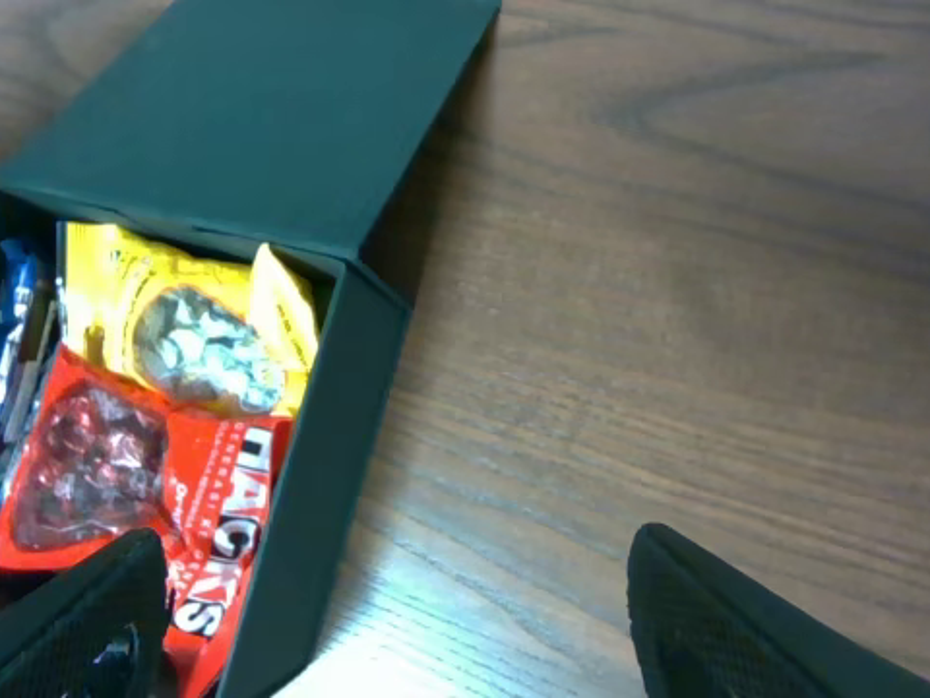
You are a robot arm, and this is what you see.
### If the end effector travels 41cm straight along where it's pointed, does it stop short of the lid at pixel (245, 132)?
Nope.

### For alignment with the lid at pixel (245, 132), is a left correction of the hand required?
Yep.

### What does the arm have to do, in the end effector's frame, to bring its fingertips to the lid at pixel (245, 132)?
Left by 6.9cm, up by 4.0cm and forward by 24.0cm.

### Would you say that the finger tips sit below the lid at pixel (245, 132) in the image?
Yep.

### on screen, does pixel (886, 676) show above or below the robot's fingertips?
Below.

